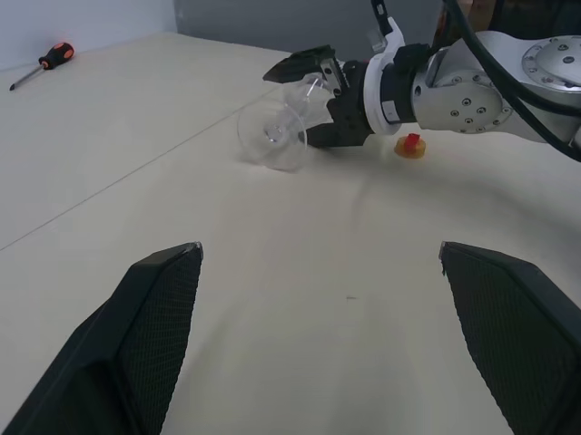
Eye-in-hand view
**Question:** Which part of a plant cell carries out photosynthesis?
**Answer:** The chloroplast

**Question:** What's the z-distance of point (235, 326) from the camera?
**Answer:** Along the camera's viewing axis, point (235, 326) is 0.192 metres out.

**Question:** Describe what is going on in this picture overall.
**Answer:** A white and black robot arm reaches over a pale tabletop, with its gripper at a clear, see-through container. A few small items also lie on the table, and the dark fingers of another gripper frame the bottom of the view.

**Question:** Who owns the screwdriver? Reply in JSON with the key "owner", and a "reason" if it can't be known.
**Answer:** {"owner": null, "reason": "The photo doesn't show who owns the screwdriver."}

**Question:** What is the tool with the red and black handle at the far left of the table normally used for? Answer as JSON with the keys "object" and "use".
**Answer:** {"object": "screwdriver", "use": "turning screws to tighten or loosen them"}

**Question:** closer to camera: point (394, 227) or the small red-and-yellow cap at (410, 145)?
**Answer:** Between point (394, 227) and the small red-and-yellow cap at (410, 145), the one that comes first in depth is point (394, 227).

